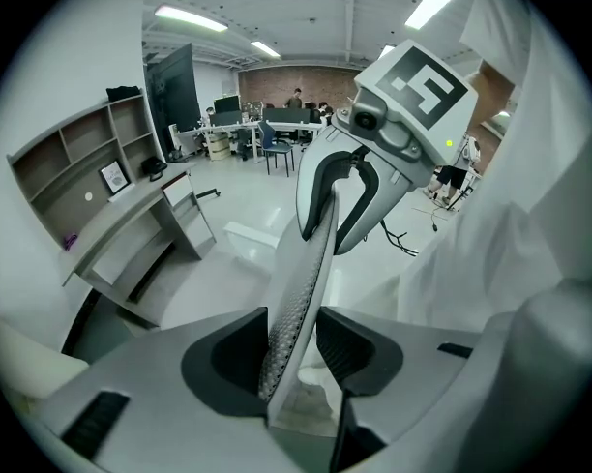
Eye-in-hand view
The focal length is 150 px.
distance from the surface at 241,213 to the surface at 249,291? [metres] They're about 0.929 metres apart.
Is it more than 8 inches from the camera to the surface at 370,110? no
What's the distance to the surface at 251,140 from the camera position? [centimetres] The surface at 251,140 sits about 268.9 centimetres away.
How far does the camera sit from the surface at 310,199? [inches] Around 5.2 inches.
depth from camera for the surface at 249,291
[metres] I'd say 0.966 metres.
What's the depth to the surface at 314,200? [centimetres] Estimated at 13.4 centimetres.
